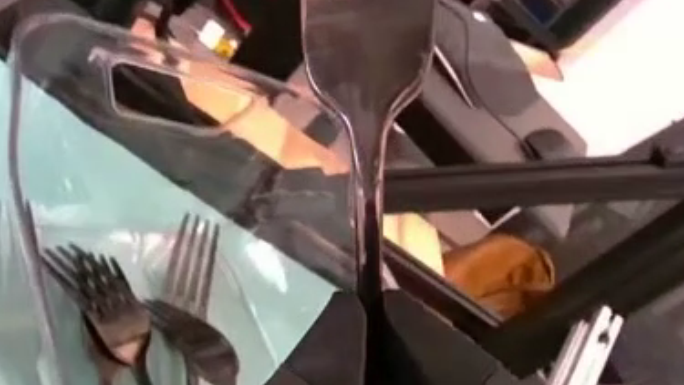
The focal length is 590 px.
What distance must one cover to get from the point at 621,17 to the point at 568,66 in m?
0.360

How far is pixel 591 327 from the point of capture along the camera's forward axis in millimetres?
387

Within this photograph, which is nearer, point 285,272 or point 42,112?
point 42,112

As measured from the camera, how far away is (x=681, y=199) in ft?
1.177

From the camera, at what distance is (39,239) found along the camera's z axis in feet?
0.834

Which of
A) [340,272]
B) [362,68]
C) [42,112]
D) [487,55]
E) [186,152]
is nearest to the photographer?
[362,68]

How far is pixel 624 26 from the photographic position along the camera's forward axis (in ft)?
10.701

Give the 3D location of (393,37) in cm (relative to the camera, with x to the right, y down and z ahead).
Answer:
(0.8, -2.6, 9.9)

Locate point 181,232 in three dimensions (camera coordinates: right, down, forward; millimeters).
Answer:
(-89, 22, 320)

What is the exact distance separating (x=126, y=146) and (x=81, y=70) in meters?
0.049

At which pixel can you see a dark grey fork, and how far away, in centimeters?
[360, 4], 10.0 centimeters

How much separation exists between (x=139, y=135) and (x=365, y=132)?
268 mm

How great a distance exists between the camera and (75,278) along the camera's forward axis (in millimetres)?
249

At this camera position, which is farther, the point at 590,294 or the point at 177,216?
the point at 590,294

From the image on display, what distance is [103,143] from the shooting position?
323mm

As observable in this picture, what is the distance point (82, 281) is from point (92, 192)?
0.063m

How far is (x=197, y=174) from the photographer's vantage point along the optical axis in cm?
35.1

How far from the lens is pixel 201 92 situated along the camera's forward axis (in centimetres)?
38.6
